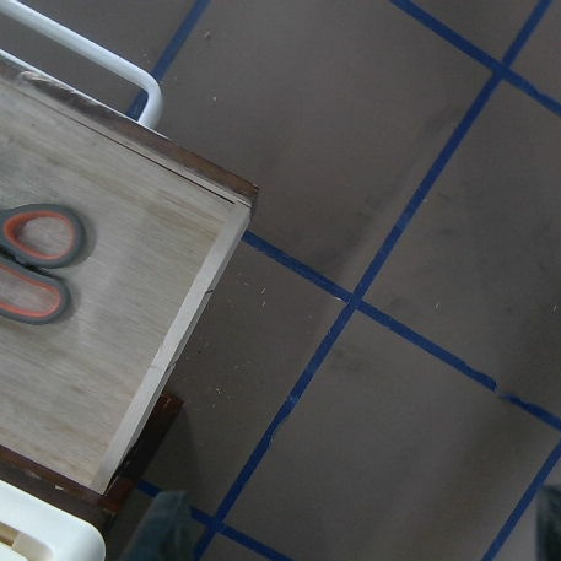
What lateral correction lines the TCP up with the handle at (23, 295) (centimetres)? A rough figure will do. Write numbers in words.
Answer:
left by twenty centimetres
Robot self-check: advance 10 centimetres in gripper direction; still short of the handle at (23, 295)? (yes/no)
Answer:
yes
Which one, up or down in the camera frame, makes the tool point straight at the handle at (23, 295)?
Answer:
up
